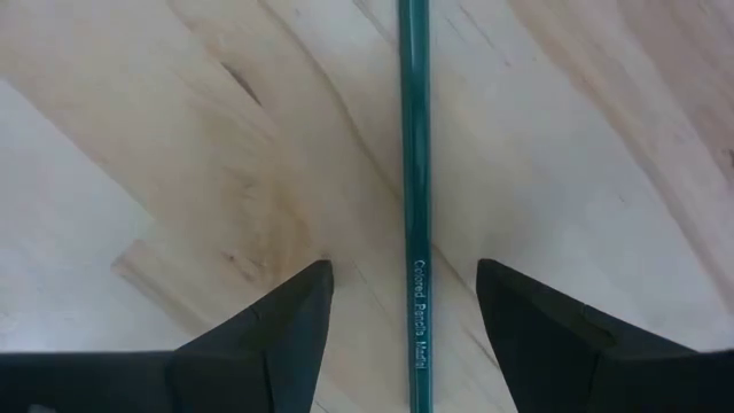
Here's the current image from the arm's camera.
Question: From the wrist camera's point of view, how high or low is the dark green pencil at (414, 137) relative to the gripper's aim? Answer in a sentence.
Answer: To line the gripper up with the dark green pencil at (414, 137) in its own frame, it must move 3.9 cm up.

